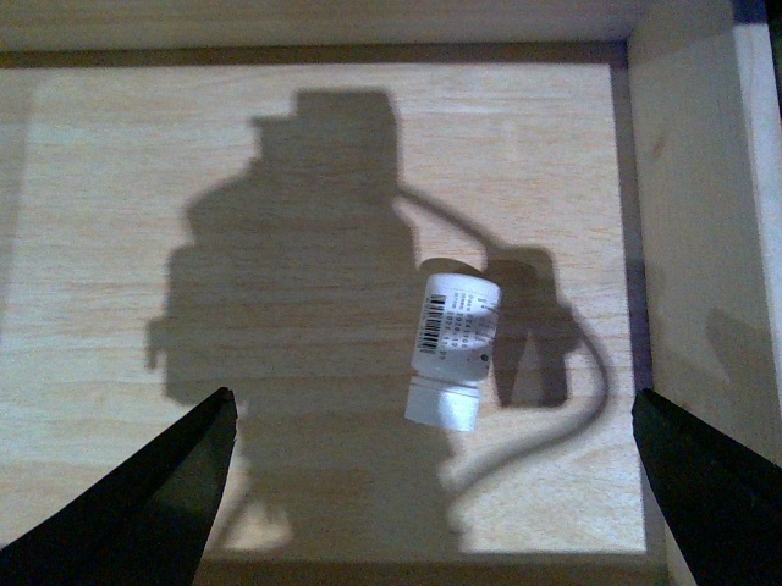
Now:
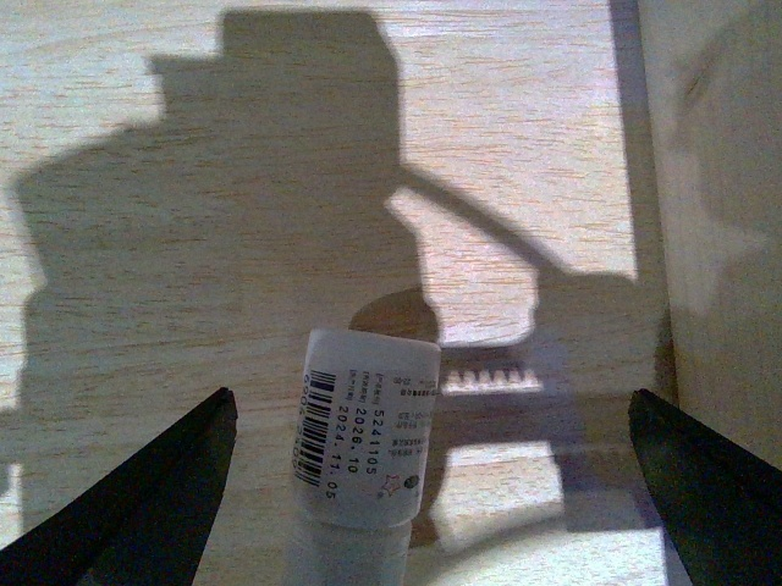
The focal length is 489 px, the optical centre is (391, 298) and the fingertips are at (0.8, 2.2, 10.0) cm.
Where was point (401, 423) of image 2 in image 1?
[481, 323]
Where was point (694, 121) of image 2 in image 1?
[657, 170]
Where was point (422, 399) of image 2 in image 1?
[491, 313]
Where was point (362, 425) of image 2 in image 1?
[460, 321]
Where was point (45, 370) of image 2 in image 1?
[264, 299]
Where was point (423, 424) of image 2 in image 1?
[492, 327]
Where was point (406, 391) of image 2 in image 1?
[484, 306]
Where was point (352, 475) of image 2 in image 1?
[454, 348]
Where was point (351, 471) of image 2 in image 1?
[453, 346]
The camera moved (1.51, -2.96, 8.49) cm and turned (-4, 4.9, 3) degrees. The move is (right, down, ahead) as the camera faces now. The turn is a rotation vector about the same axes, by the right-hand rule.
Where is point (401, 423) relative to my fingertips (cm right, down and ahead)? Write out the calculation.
Same point in image 1: (481, 323)
Lens distortion: small
Without the rotation = (481, 323) rotated by (4, -4.9, -3) degrees = (439, 285)
Disparity in y = 285 - 423 = -138 px
Pixels from centre = 285 - 298 = -13 px
Depth = (focal length × move down - pixels from centre × move ahead) / disparity = (489 × (-2.96) - (-13) × 8.49) / (-138) = (-1447.44 - (-110.37)) / (-138) = -1337.07 / (-138) = 9.7 cm
Right of the camera = (x - centre x) × depth / focal length = (401 - 391) × 9.7 / 489 = 0.2 cm
Down from the camera = (y - centre y) × depth / focal length = (423 - 298) × 9.7 / 489 = 2.5 cm
Offset = (right, down, depth) - fingertips = (0.2, 2.5, 9.7) - (0.8, 2.2, 10.0) = (-0.6, 0.3, -0.3) cm
If I closed now, would that point be between the fingertips? yes
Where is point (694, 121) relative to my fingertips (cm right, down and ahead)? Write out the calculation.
Same point in image 1: (657, 170)
Lens distortion: small
Without the rotation = (657, 170) rotated by (4, -4.9, -3) degrees = (602, 126)
Disparity in x = 602 - 694 = -92 px
Pixels from centre = 602 - 391 = 211 px
Depth = (focal length × move right - pixels from centre × move ahead) / disparity = (489 × 1.51 - 211 × 8.49) / (-92) = (738.39 - 1791.39) / (-92) = -1053 / (-92) = 11.4 cm
Right of the camera ≈ 7.2 cm
Down from the camera ≈ -4.2 cm
Offset = (right, down, depth) - fingertips = (7.2, -4.2, 11.4) - (0.8, 2.2, 10.0) = (6.4, -6.4, 1.4) cm
If I closed now, would that point be between the fingertips? no
